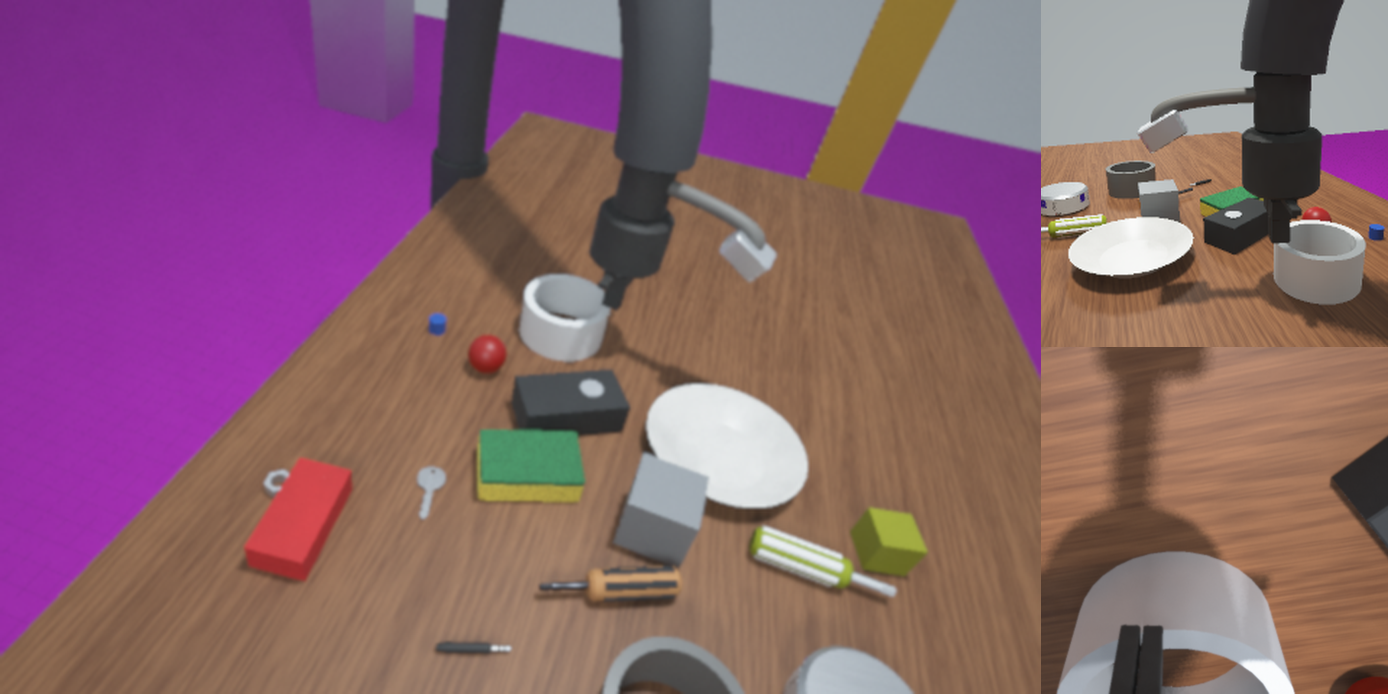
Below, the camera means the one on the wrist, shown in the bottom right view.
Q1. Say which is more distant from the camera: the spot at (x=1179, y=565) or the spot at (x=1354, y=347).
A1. The spot at (x=1179, y=565)

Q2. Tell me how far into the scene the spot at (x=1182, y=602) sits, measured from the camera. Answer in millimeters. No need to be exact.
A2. ~158 mm

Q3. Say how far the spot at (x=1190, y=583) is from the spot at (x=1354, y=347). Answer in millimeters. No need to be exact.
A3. ~102 mm

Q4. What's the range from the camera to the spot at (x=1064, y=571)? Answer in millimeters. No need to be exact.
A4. ~187 mm

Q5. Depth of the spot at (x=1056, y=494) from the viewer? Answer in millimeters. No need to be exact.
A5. ~170 mm

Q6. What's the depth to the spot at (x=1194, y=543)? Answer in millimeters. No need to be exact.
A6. ~186 mm

